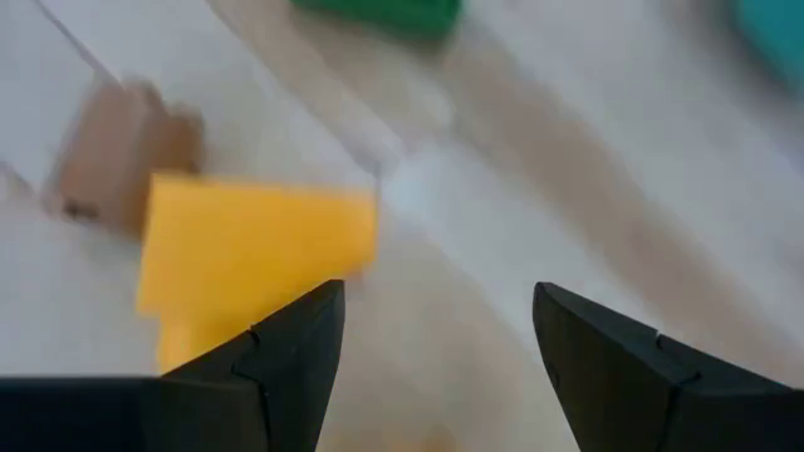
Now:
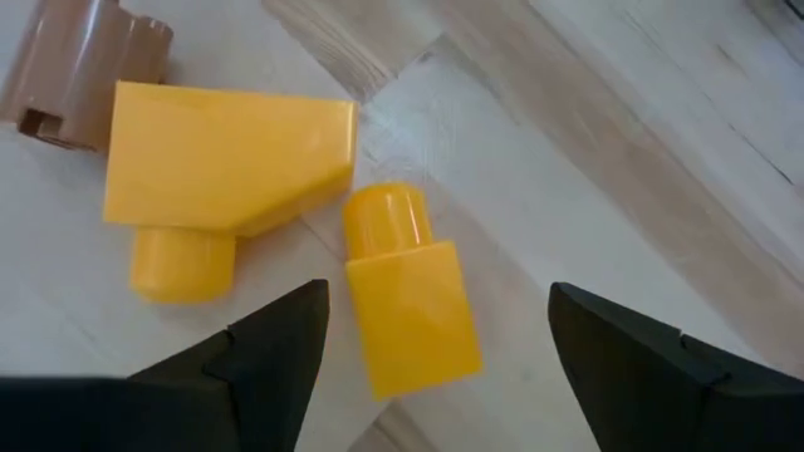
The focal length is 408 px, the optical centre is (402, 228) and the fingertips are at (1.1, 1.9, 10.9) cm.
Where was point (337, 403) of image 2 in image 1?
out of view
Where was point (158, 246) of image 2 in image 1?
[185, 336]
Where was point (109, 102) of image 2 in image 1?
[147, 193]
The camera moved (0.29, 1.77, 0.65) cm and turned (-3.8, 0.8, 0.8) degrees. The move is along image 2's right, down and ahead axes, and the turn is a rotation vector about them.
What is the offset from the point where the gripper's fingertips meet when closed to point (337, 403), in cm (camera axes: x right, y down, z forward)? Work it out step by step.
Match in image 1: out of view, so can't triangulate
Estimated depth ≈ 13.7 cm
Right of the camera = (x - centre x) × depth / focal length = (337 - 402) × 13.7 / 408 = -2.2 cm
Down from the camera = (y - centre y) × depth / focal length = (403 - 228) × 13.7 / 408 = 5.9 cm
From the fingertips = (right, down, depth) - fingertips = (-2.2, 5.9, 13.7) - (1.1, 1.9, 10.9) = (-3.3, 4.0, 2.8) cm
Between the fingers? no
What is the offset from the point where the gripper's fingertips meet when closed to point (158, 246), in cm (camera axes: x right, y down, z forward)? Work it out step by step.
Match in image 1: (185, 336)
Lens distortion: small
Corrected for the turn = (185, 336) rotated by (3.8, -0.8, -0.8) degrees = (182, 311)
Disparity in y = 311 - 246 = 65 px
Pixels from centre = 311 - 228 = 83 px
Depth = (focal length × move down - pixels from centre × move ahead) / disparity = (408 × 1.77 - 83 × 0.65) / 65 = (722.16 - 53.95) / 65 = 668.21 / 65 = 10.3 cm
Right of the camera = (x - centre x) × depth / focal length = (158 - 402) × 10.3 / 408 = -6.2 cm
Down from the camera = (y - centre y) × depth / focal length = (246 - 228) × 10.3 / 408 = 0.5 cm
From the fingertips = (right, down, depth) - fingertips = (-6.2, 0.5, 10.3) - (1.1, 1.9, 10.9) = (-7.3, -1.4, -0.6) cm
Between the fingers? no
